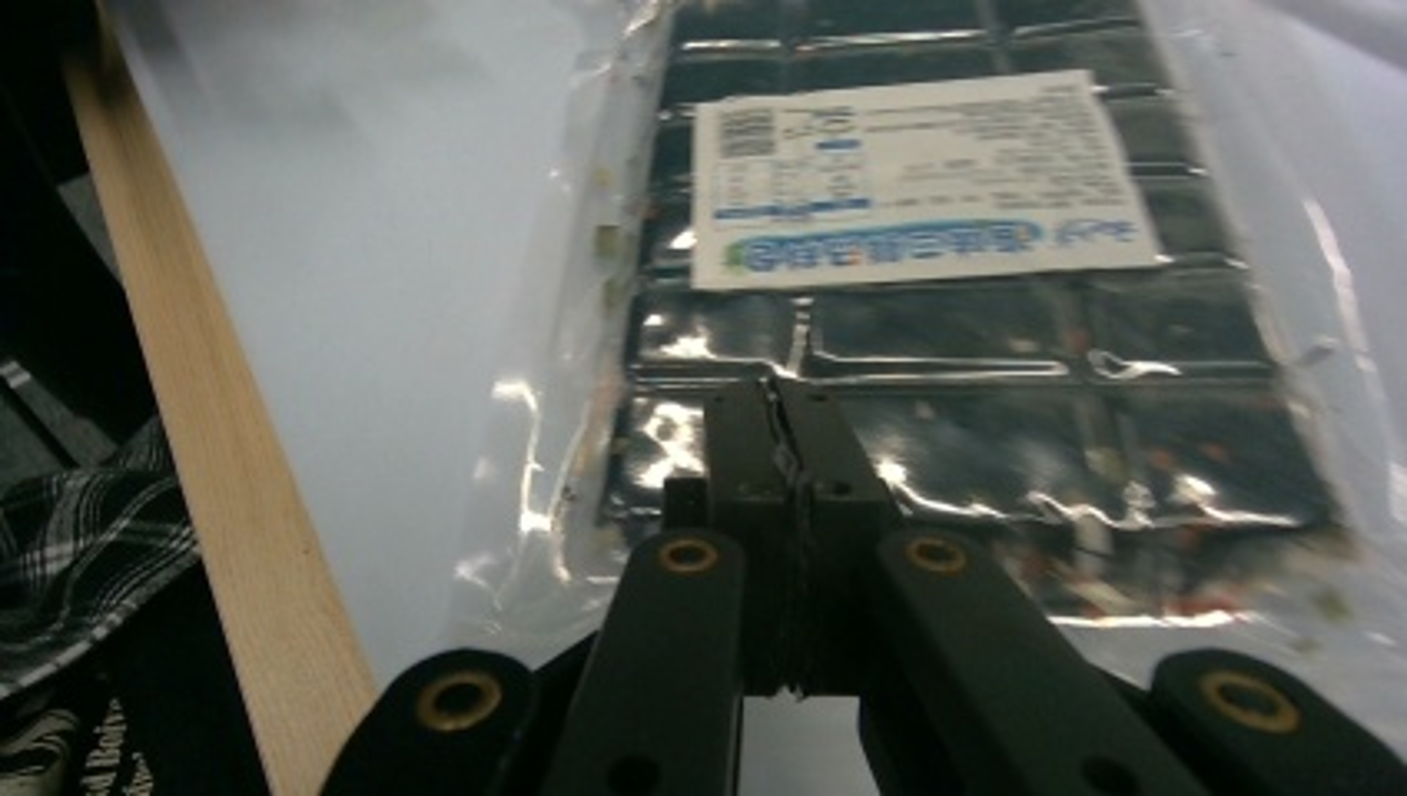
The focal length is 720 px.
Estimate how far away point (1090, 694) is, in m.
0.053
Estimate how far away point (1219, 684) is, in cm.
5.5
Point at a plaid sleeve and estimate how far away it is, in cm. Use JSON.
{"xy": [68, 548], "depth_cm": 25.6}
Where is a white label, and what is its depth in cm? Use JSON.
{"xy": [910, 200], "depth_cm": 15.6}
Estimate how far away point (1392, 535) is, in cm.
12.8
